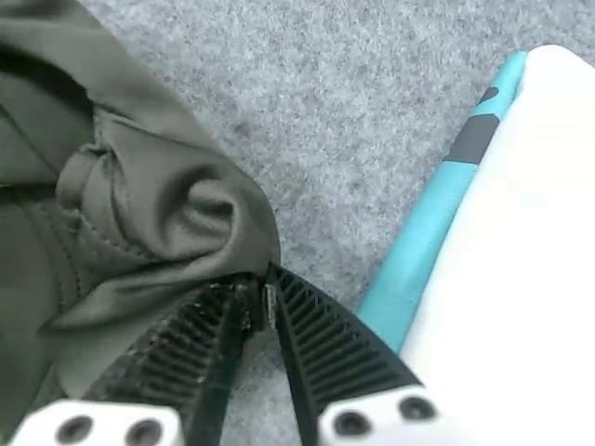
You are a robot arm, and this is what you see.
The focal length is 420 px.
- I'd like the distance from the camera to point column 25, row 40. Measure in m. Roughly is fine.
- 0.13 m
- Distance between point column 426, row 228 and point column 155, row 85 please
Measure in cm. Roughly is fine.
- 10 cm
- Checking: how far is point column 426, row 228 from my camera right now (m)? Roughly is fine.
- 0.15 m
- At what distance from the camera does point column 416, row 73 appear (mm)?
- 168 mm
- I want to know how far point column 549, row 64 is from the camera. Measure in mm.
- 147 mm
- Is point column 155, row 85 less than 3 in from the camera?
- no
